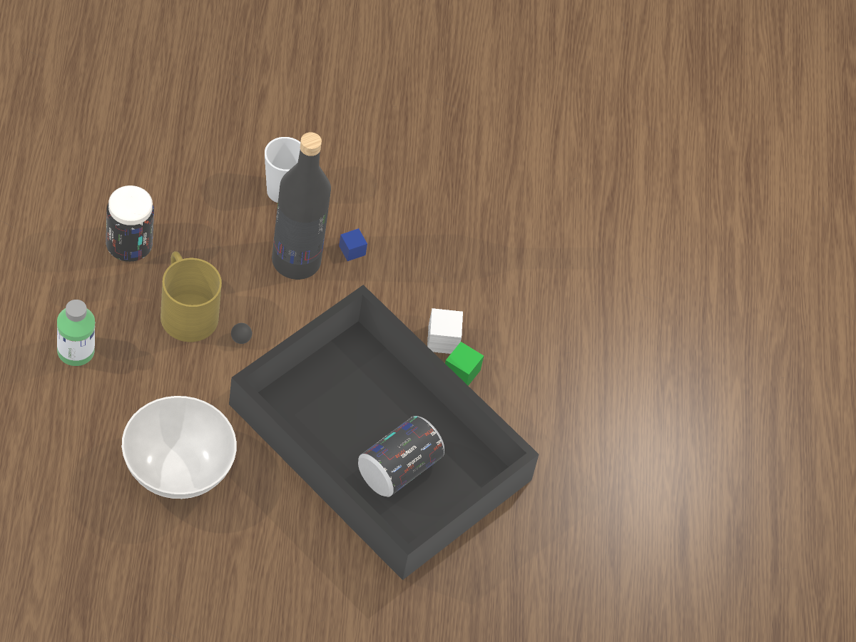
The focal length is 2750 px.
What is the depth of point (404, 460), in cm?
395.5
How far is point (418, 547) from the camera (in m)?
3.876
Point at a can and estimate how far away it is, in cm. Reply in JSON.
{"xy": [401, 456], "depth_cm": 395.4}
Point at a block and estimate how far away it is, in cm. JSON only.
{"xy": [444, 330], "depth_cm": 411.6}
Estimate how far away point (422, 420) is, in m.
3.991
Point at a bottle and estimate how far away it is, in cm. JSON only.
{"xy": [75, 334], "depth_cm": 399.9}
